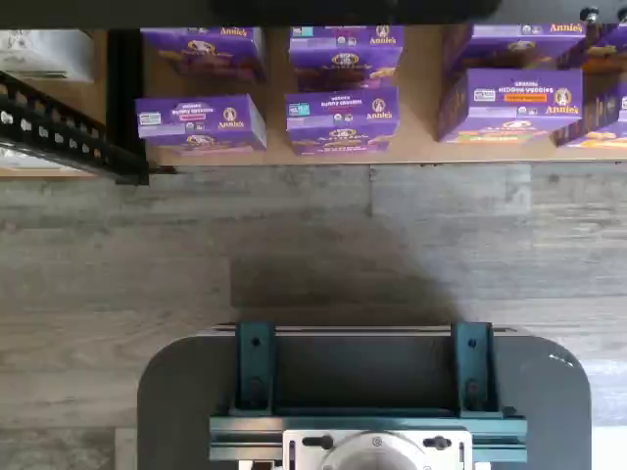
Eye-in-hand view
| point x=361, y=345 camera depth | 66.4 cm |
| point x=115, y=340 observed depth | 99.7 cm |
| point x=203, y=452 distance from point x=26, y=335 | 50.6 cm |
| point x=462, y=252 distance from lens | 97.8 cm |
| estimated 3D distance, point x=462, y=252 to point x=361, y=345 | 38.0 cm |
